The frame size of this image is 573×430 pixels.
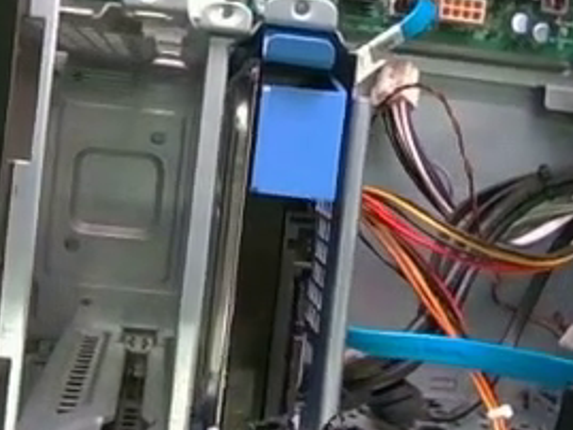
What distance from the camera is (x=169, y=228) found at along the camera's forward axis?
1.163 feet

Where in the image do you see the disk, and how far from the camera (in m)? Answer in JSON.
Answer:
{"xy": [277, 286], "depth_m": 0.210}

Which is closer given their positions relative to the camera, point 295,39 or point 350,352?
point 295,39

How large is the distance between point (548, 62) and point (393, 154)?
0.259ft

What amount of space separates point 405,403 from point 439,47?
0.147m

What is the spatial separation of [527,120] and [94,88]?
185 mm

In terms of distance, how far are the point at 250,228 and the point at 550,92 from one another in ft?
0.664

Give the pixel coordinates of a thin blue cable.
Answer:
[499,367]

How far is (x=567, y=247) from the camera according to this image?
1.029 feet

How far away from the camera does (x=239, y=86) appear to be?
0.208 meters

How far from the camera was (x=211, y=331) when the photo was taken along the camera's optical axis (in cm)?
21.3

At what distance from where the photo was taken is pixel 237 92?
0.682 feet

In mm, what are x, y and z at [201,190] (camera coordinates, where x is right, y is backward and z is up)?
(-21, -204, 6)

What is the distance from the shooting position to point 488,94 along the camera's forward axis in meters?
0.363

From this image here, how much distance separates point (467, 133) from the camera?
1.194ft

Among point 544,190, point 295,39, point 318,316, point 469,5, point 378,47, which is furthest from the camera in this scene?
point 469,5

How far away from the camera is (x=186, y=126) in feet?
1.148

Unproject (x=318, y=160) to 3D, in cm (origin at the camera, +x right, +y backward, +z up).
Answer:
(0.8, -20.4, 1.3)

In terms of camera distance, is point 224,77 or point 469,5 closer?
point 224,77
